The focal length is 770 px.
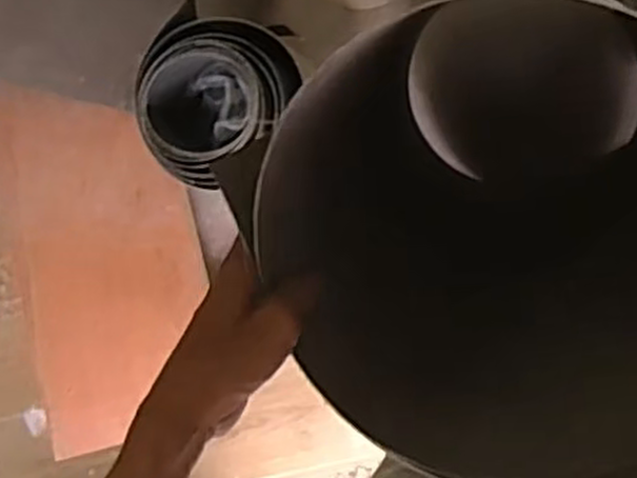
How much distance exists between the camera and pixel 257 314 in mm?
431

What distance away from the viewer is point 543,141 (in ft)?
3.203

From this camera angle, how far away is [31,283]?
109.9 centimetres

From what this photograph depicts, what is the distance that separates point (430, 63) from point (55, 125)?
504 mm

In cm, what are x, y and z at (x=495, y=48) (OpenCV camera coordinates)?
(23.1, -24.7, 95.7)

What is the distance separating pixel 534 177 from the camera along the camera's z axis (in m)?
0.986

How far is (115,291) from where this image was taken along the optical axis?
106.5cm

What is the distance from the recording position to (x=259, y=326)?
43.0 cm

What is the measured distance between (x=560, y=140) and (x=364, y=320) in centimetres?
54.8

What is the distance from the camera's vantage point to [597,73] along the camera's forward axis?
929 mm

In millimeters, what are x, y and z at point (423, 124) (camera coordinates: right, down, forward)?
(141, -153, 996)

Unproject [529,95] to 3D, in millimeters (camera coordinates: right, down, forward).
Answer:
(276, -188, 965)

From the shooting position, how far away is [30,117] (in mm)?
1076

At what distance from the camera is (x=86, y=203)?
41.97 inches
